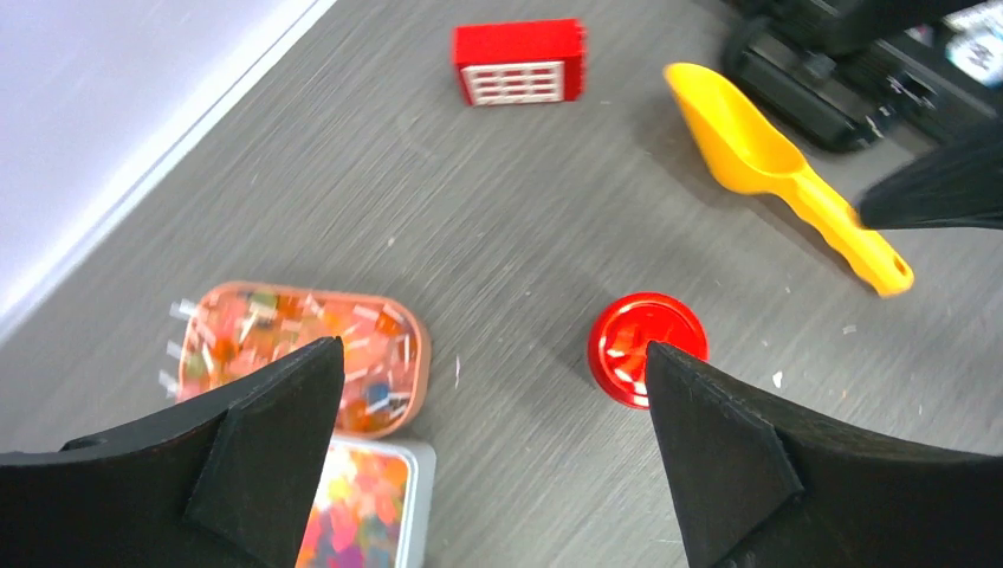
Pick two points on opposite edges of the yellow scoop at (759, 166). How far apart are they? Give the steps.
True span ≈ 22.8 cm
Opposite edges: (665, 74), (890, 295)
Span in the image = √((890 - 665)² + (295 - 74)²) = 315 px
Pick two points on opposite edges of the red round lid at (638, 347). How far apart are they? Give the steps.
True span ≈ 6.3 cm
Opposite edges: (597, 381), (687, 308)
Span in the image = √((687 - 597)² + (381 - 308)²) = 116 px
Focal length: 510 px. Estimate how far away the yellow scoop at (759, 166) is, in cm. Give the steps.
Depth = focal length · true span / span in the image = 510 · 22.8 / 315 = 36.9 cm
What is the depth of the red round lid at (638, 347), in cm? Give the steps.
Depth = focal length · true span / span in the image = 510 · 6.3 / 116 = 27.7 cm
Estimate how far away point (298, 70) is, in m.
0.47
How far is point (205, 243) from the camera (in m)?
0.45
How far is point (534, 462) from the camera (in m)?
0.39
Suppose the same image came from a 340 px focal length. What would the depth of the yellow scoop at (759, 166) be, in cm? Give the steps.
Depth = focal length · true span / span in the image = 340 · 22.8 / 315 = 24.6 cm
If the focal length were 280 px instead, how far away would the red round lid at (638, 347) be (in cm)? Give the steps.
Depth = focal length · true span / span in the image = 280 · 6.3 / 116 = 15.2 cm
